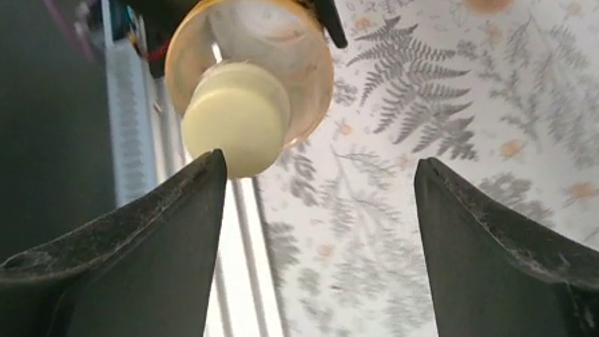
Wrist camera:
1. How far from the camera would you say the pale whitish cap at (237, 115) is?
14.9 centimeters.
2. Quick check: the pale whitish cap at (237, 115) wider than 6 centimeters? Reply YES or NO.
NO.
